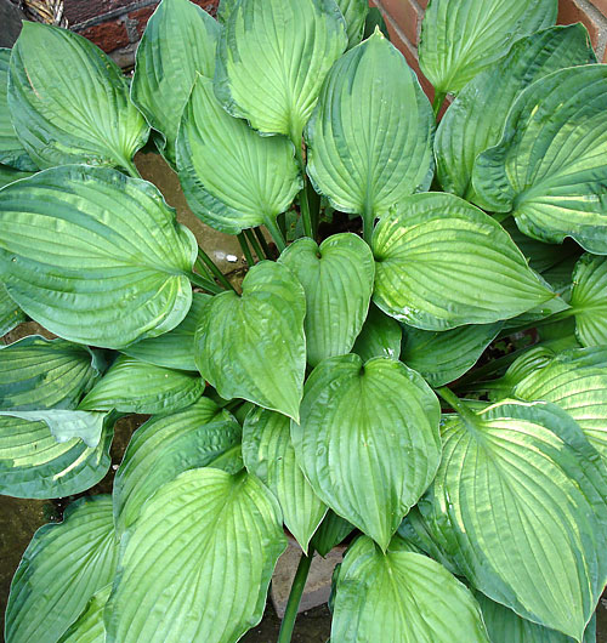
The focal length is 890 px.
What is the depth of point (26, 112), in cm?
86.8
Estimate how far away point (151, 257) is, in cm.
81.7
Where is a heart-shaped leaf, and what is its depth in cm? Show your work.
Position in the image: (372, 132)
Opposite edges: (367, 234), (376, 33)
Size in pixels = sqrt((376 - 367)^2 + (234 - 33)^2) = 201 px
Physical size ≈ 19.0 cm
Depth = focal length * physical size / size in pixels = 890 * 19.0 / 201 = 84.1 cm
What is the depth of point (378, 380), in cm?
78.9
